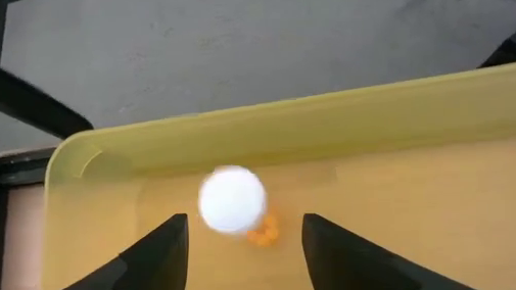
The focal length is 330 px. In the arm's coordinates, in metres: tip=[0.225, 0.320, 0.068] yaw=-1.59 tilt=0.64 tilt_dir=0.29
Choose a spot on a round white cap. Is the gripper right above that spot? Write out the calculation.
Round white cap: pixel (231, 194)
Going straight down, the gripper lands at: (252, 232)
Offset right in the image ≈ -0.006 m
Offset up in the image ≈ 0.015 m
Image right, in the arm's axes = (cos(yaw), sin(yaw)) = (cos(-1.59), sin(-1.59)) = (-0.019, -1.000)
Image up, in the arm's axes = (-sin(yaw), cos(yaw)) = (1.000, -0.019)
Move = offset right × image right + offset up × image up = -0.006 × (-0.019, -1.000) + 0.015 × (1.000, -0.019) = (0.015, 0.006) m
Target = tip + move = (0.225, 0.320) + (0.015, 0.006) = (0.240, 0.326) m
Distance to move = √(0.015² + 0.006²) = 0.016 m
Lined up (within 0.02 m)? 0.016 < 0.02, so yes
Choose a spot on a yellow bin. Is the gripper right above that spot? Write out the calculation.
Yellow bin: pixel (406, 158)
Going straight down, the gripper lands at: (252, 232)
Offset right in the image ≈ 0.073 m
Offset up in the image ≈ 0.040 m
Image right, in the arm's axes = (cos(yaw), sin(yaw)) = (cos(-1.59), sin(-1.59)) = (-0.019, -1.000)
Image up, in the arm's axes = (-sin(yaw), cos(yaw)) = (1.000, -0.019)
Move = offset right × image right + offset up × image up = 0.073 × (-0.019, -1.000) + 0.040 × (1.000, -0.019) = (0.039, -0.074) m
Target = tip + move = (0.225, 0.320) + (0.039, -0.074) = (0.264, 0.246) m
Distance to move = √(0.039² + (-0.074)²) = 0.084 m
Lined up (within 0.02 m)? 0.084 ≥ 0.02, so no
